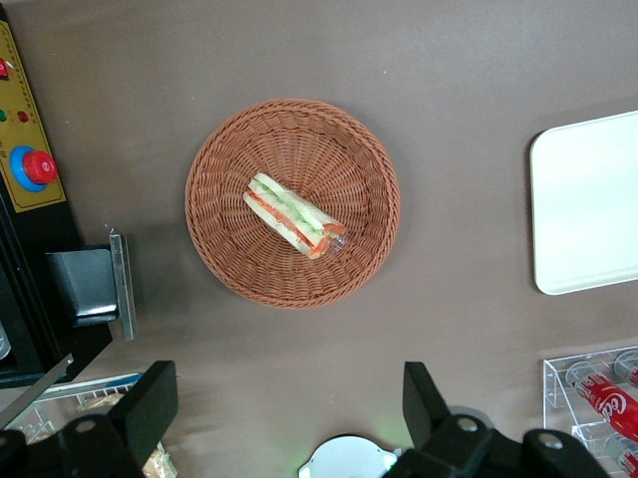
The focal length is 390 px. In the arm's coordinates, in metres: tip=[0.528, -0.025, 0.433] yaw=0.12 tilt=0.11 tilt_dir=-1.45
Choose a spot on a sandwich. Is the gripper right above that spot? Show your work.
Sandwich: pixel (296, 215)
Where the gripper would land: (309, 213)
Error right in the image ≈ -0.016 m
Error up in the image ≈ -0.003 m
Image right, in the arm's axes = (cos(yaw), sin(yaw)) = (cos(0.12), sin(0.12)) = (0.993, 0.120)
Image up, in the arm's axes = (-sin(yaw), cos(yaw)) = (-0.120, 0.993)
Move = error right * image right + error up * image up = -0.016 * (0.993, 0.120) + (-0.003) * (-0.120, 0.993) = (-0.016, -0.005) m
New position = tip + move = (0.528, -0.025) + (-0.016, -0.005) = (0.512, -0.030) m
Distance to move = sqrt((-0.016)^2 + (-0.005)^2) = 0.017 m
Lined up (within 0.02 m)? 0.017 < 0.02, so yes
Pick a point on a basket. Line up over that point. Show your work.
Basket: pixel (359, 149)
Where the gripper would land: (309, 213)
Error right in the image ≈ 0.067 m
Error up in the image ≈ 0.074 m
Image right, in the arm's axes = (cos(yaw), sin(yaw)) = (cos(0.12), sin(0.12)) = (0.993, 0.120)
Image up, in the arm's axes = (-sin(yaw), cos(yaw)) = (-0.120, 0.993)
Move = error right * image right + error up * image up = 0.067 * (0.993, 0.120) + 0.074 * (-0.120, 0.993) = (0.058, 0.082) m
New position = tip + move = (0.528, -0.025) + (0.058, 0.082) = (0.586, 0.057) m
Distance to move = sqrt(0.058^2 + 0.082^2) = 0.100 m
Lined up to begin with (within 0.02 m)? 0.100 >= 0.02, so no
